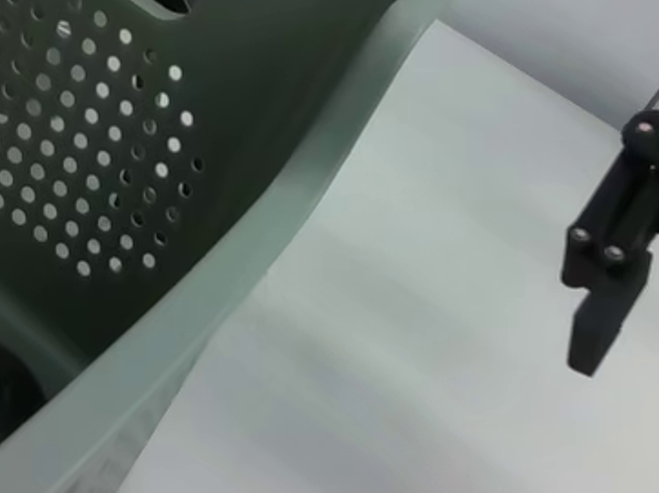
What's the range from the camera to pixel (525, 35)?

0.852 m.

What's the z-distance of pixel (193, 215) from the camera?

0.357 m.

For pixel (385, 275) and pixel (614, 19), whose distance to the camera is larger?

Pixel (614, 19).

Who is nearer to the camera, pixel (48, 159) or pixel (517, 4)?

Pixel (48, 159).

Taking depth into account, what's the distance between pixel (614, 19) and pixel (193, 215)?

0.552 m.

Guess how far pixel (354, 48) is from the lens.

0.308 m.

